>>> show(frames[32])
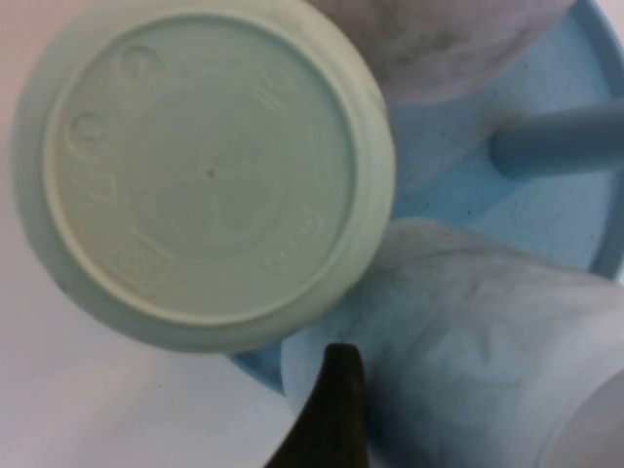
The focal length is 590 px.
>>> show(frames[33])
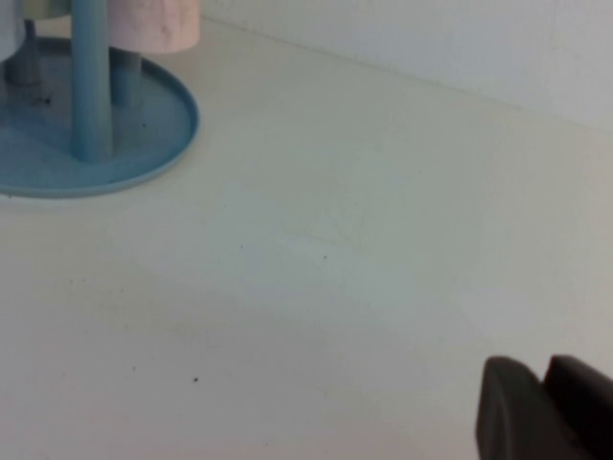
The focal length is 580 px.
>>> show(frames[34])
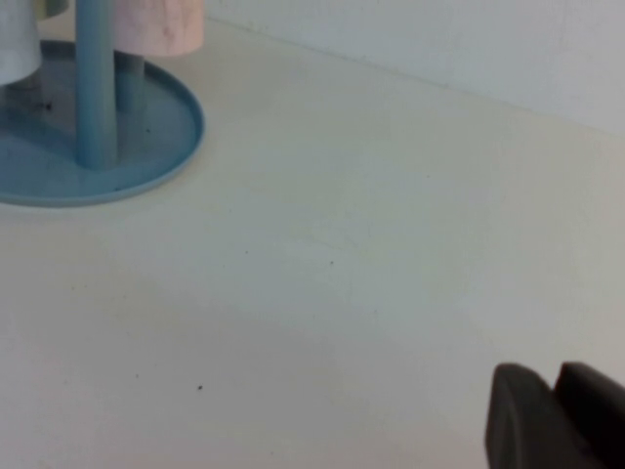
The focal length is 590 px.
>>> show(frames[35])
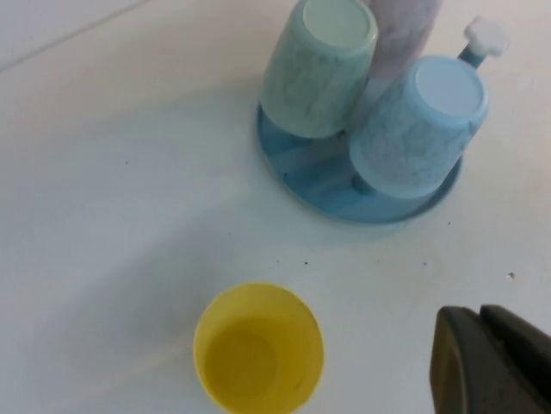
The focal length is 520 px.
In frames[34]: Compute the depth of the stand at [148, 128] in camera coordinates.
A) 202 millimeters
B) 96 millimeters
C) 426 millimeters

C

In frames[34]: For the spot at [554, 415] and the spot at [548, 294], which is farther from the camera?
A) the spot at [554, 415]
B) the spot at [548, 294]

B

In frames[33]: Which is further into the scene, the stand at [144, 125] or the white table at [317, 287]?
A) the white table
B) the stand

B

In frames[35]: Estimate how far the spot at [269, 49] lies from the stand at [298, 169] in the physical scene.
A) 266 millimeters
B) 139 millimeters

B

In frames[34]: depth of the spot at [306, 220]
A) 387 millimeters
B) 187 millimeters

A

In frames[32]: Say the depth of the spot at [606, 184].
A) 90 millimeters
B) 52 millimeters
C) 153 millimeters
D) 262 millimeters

D

